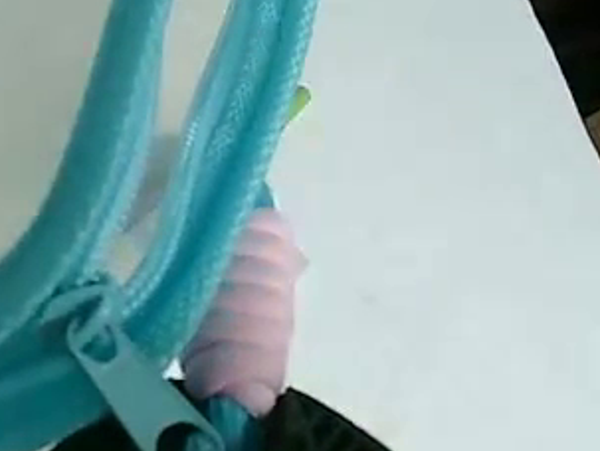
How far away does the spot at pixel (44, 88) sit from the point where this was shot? 15.0 inches
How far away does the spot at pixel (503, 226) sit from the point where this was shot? 19.2 inches
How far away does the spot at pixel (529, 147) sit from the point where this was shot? 20.6 inches
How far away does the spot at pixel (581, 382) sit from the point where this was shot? 18.5 inches
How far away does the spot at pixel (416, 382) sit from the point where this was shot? 16.4 inches
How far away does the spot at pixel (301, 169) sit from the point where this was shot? 17.1 inches
